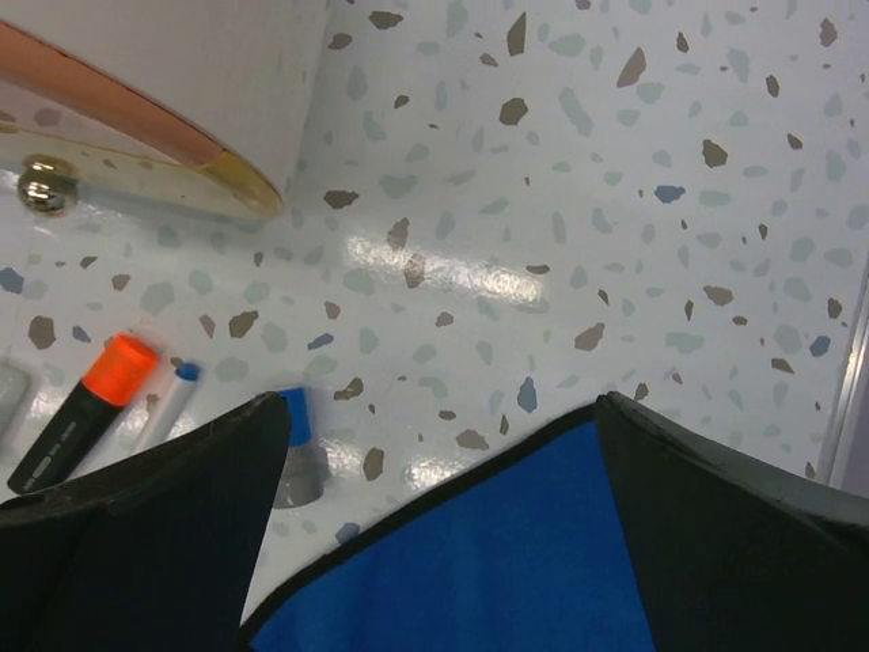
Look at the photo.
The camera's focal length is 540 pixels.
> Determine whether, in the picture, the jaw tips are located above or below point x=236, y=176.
below
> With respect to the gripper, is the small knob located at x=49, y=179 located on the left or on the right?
left
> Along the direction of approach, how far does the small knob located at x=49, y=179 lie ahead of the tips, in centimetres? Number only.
12.2
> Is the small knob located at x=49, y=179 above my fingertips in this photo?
yes
